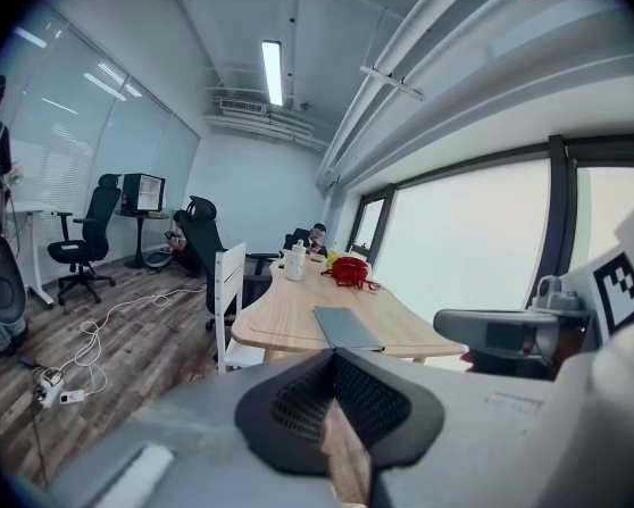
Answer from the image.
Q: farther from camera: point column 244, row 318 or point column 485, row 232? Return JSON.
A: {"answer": "point column 485, row 232"}
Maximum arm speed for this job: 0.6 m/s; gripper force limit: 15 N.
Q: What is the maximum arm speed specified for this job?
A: The maximum arm speed specified is 0.6 m/s.
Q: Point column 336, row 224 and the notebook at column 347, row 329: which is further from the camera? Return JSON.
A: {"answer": "point column 336, row 224"}
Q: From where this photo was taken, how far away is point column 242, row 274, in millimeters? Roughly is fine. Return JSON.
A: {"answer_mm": 893}
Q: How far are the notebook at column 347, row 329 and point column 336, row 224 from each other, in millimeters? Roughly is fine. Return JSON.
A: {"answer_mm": 2518}
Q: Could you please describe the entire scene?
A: A long light-wood table stands in an office, holding a white bottle, a red item and a flat grey object, with a person seated at its far end. Black office chairs and a white chair stand nearby, and a white cable lies across the floor on the left. Large windows line the right side, and part of the gripper is visible in the foreground.
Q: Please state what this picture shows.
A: The picture shows a wide-angle view of an office room with a long wooden table, several chairs and a person seated at the far end.
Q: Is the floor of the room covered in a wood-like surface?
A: Yes, it is.
